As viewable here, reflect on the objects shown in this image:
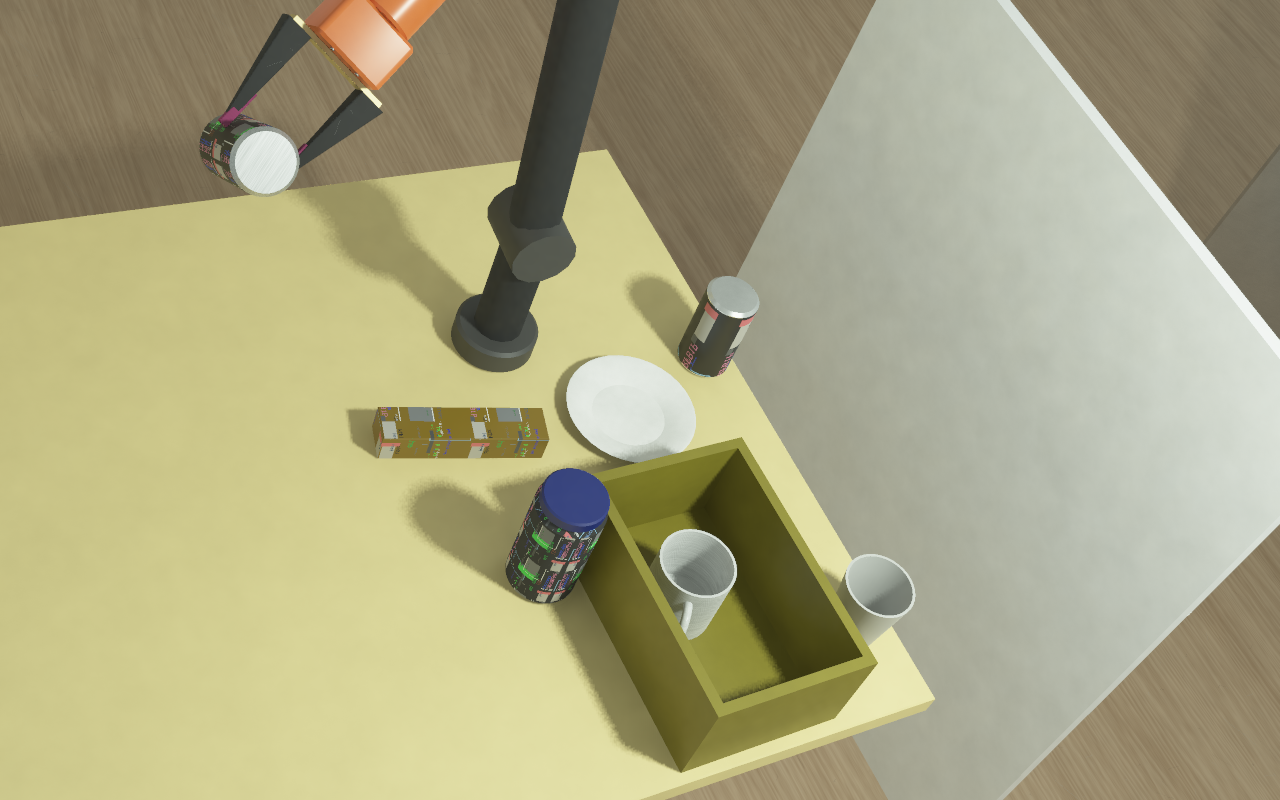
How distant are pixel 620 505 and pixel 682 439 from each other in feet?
0.58

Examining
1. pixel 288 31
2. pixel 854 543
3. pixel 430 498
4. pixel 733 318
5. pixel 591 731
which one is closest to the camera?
pixel 288 31

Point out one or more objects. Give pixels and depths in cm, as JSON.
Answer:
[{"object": "box", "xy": [459, 432], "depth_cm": 195.3}, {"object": "can", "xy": [250, 155], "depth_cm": 162.6}]

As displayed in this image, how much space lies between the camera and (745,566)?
1984 mm

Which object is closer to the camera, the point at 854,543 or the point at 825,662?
the point at 825,662

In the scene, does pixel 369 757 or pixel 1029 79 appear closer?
pixel 369 757

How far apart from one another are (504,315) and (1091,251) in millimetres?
716

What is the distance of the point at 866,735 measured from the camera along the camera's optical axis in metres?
2.73

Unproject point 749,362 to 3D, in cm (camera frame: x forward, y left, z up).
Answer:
(282.7, -17.6, 6.0)

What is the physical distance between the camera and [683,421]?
6.872ft

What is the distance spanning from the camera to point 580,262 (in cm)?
222.7

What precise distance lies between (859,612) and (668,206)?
162.7 cm

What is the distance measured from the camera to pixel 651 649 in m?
1.81

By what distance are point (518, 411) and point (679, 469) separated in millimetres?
204

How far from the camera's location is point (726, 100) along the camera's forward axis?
3.66 metres

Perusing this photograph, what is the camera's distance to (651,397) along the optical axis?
2.12 metres

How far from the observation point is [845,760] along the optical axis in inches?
107.72

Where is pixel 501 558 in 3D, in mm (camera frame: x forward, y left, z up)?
(1911, 150, -172)
